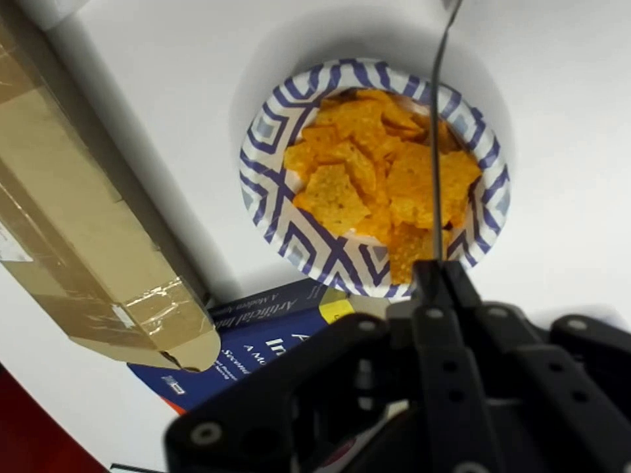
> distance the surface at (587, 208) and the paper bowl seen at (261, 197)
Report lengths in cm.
19.1 centimetres
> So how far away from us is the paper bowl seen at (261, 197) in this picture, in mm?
291 millimetres
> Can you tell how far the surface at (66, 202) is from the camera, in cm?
29.7 centimetres
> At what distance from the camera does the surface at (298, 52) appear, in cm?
26.4 centimetres
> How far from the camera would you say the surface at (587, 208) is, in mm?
271 millimetres
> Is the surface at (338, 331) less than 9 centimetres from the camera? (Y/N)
N
